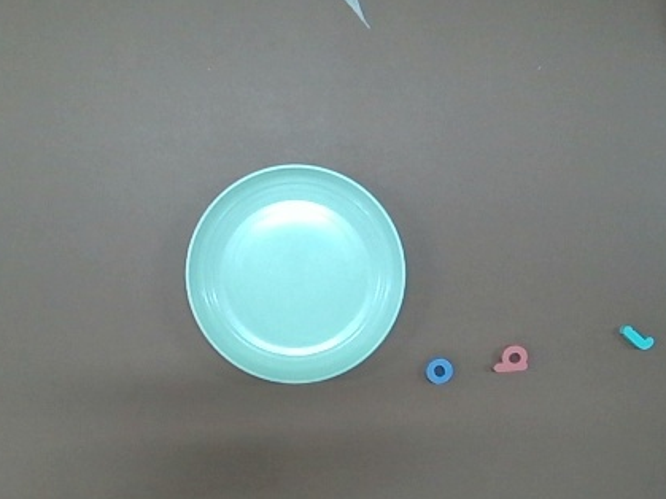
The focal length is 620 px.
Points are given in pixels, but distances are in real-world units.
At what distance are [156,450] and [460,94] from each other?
0.440 metres

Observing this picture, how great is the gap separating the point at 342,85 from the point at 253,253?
6.84 inches

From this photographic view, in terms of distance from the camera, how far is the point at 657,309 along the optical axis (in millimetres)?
613

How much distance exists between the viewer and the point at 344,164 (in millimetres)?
580

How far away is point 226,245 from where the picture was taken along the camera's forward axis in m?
0.563

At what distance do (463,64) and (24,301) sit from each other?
18.16 inches

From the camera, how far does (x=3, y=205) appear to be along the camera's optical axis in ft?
1.805

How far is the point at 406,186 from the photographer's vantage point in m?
0.586

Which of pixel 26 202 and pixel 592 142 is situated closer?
pixel 26 202

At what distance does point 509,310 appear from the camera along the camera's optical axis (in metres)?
0.599

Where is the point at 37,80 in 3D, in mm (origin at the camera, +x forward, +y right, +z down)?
(552, -267, -153)

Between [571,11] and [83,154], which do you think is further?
[571,11]

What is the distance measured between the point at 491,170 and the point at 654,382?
26.3 centimetres

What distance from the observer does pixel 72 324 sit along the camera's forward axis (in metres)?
0.558

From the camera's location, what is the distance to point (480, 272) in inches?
23.43

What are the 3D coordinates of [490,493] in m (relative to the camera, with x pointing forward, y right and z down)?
(0.600, 0.155, 0.241)

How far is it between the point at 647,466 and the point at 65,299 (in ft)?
1.937

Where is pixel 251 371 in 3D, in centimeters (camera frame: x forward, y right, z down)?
(55.1, -7.4, 11.1)

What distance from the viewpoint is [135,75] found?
560 millimetres

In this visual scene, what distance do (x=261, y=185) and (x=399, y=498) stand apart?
330 mm
